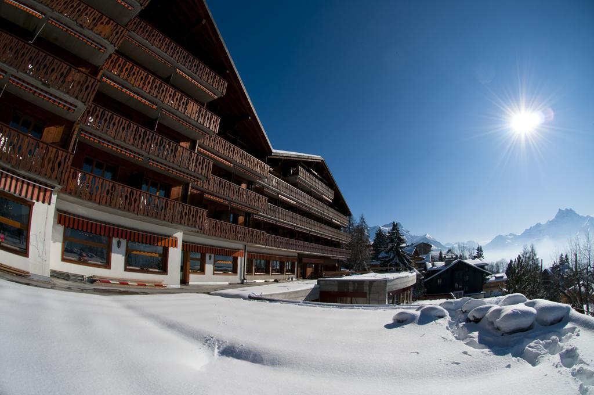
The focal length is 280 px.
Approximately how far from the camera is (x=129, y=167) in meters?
14.9

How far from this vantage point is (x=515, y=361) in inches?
134

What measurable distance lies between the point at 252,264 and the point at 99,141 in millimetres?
17033

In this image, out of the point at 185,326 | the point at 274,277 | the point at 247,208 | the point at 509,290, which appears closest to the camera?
the point at 185,326

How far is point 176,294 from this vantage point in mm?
9688

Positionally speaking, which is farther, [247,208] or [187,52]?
[247,208]

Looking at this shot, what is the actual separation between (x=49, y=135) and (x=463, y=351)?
1515cm

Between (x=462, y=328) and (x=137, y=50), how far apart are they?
19.1 m

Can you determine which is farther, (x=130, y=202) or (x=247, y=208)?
(x=247, y=208)

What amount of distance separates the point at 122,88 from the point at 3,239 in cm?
867

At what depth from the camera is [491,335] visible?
4125 millimetres

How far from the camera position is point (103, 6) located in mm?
13391

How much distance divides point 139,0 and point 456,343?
18.2 meters

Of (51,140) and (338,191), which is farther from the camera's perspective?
(338,191)

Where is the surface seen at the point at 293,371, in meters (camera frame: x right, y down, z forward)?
(-0.05, 2.14, 3.39)

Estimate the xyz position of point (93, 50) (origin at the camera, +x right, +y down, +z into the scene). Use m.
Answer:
(-9.23, -6.68, 12.50)

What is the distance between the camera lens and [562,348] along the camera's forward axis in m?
3.37

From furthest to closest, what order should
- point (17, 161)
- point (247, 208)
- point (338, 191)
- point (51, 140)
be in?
point (338, 191)
point (247, 208)
point (51, 140)
point (17, 161)

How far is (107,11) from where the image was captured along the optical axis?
1370cm

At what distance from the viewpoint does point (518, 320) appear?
398 centimetres

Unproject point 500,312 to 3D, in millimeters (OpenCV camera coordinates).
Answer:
(3153, 1786, 4270)

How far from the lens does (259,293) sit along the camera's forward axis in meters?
10.8

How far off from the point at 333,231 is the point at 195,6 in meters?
35.2
